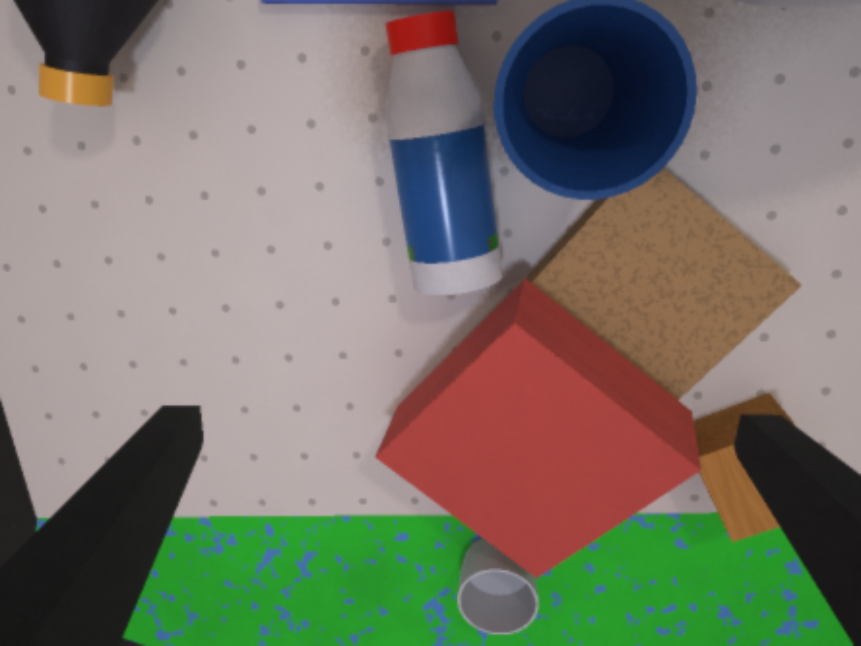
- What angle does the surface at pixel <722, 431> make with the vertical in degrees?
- 0 degrees
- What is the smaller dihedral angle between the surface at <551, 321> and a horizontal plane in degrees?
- 78 degrees
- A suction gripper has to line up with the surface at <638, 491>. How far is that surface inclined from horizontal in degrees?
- 12 degrees
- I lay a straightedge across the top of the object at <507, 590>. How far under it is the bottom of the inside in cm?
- 2.7 cm
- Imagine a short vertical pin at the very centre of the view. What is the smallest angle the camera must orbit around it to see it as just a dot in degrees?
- 21 degrees
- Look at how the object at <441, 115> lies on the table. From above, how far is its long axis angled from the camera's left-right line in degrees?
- 81 degrees
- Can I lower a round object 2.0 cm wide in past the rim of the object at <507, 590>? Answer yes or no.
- yes
